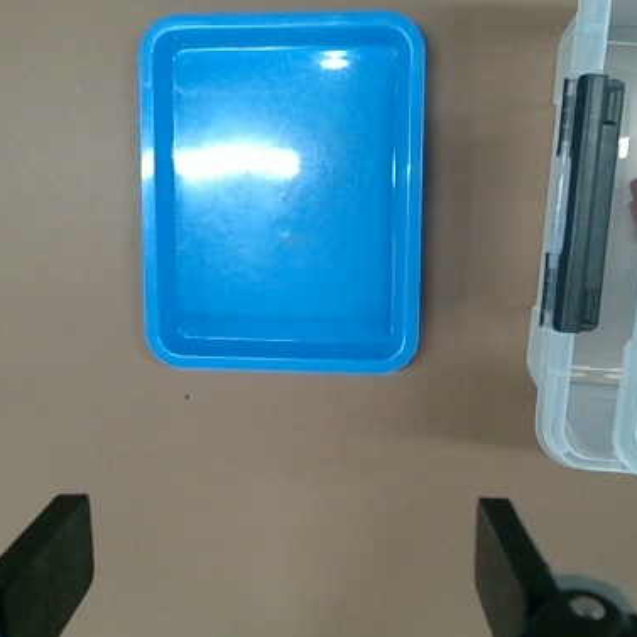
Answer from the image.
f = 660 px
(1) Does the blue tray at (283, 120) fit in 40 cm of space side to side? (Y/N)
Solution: Y
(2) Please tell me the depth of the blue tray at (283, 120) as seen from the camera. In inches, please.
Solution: Its depth is about 25 in.
